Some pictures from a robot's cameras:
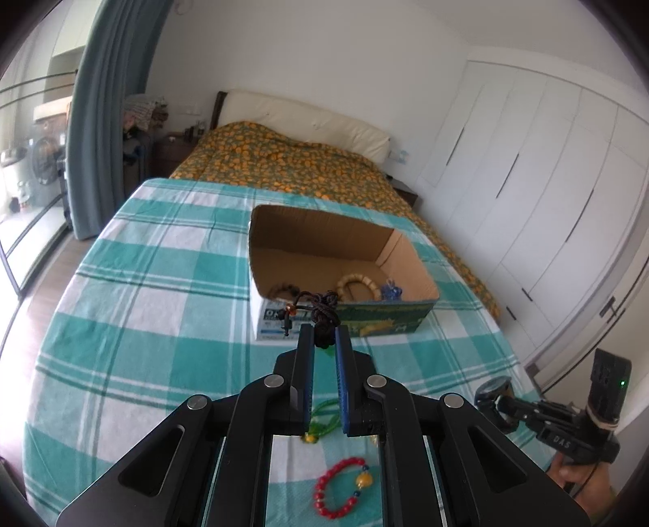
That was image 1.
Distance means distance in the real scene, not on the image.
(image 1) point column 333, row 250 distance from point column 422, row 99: 2.71 metres
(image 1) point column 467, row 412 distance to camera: 0.05 metres
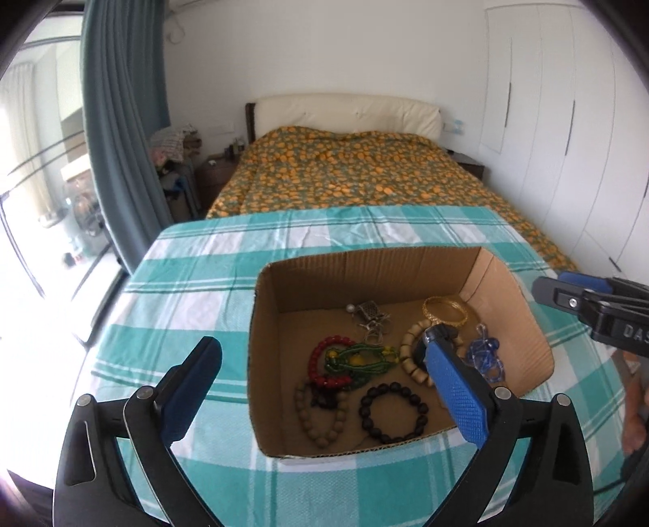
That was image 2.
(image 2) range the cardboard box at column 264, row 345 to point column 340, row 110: 2.07 metres
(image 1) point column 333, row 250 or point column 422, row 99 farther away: Point column 422, row 99
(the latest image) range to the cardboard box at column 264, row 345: 0.23 metres
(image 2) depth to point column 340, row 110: 1.77 metres
